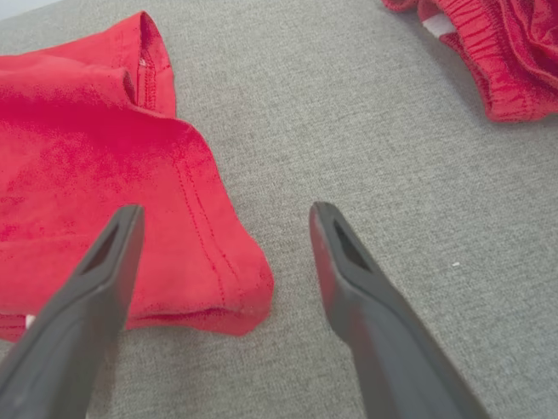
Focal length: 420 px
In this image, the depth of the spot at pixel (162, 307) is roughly 14 cm.
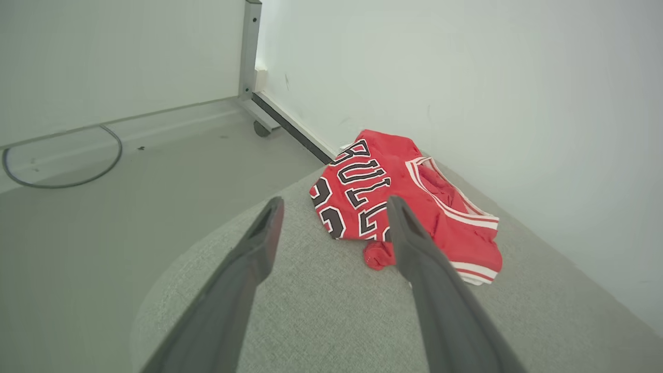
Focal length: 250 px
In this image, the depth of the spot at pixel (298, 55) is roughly 75 cm.
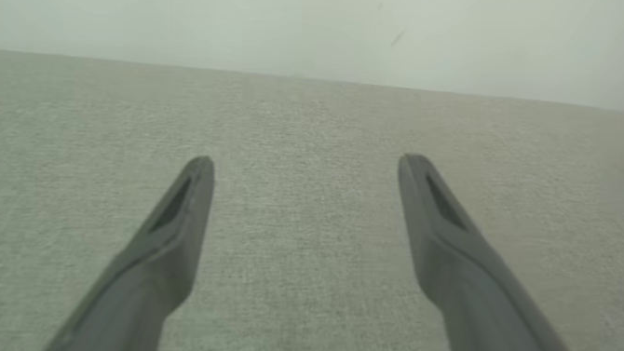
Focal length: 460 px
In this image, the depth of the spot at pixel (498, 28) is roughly 58 cm.
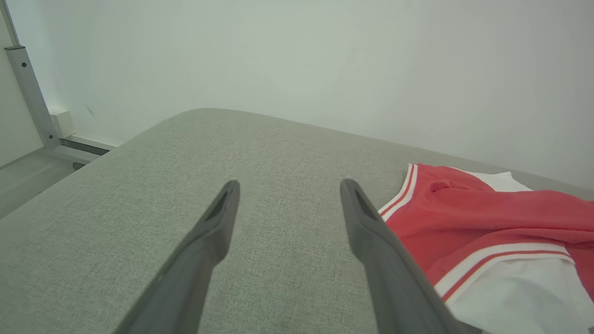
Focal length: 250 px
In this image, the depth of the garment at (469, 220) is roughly 23 cm.
